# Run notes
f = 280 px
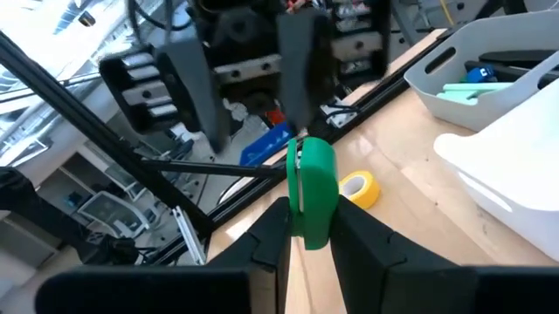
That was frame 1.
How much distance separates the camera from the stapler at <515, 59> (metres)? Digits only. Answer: 0.37
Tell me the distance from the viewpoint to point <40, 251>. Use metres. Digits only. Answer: 3.95
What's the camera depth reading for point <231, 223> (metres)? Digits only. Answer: 0.65
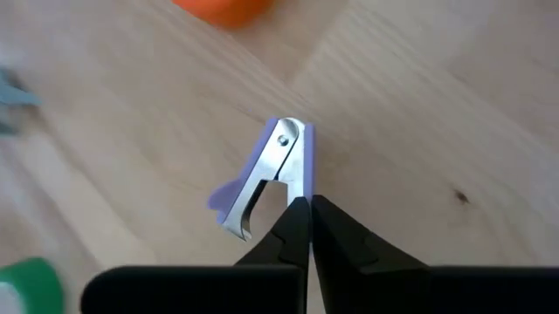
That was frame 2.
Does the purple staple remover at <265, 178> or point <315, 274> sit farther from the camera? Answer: point <315, 274>
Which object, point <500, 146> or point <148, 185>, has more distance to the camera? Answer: point <148, 185>
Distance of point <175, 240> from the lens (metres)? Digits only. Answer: 0.18
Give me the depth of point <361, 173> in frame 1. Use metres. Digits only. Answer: 0.43
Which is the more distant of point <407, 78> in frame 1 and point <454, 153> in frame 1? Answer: point <407, 78> in frame 1
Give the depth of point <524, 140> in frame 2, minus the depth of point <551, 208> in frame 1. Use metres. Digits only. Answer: -0.07
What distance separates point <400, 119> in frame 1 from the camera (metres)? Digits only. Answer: 0.52
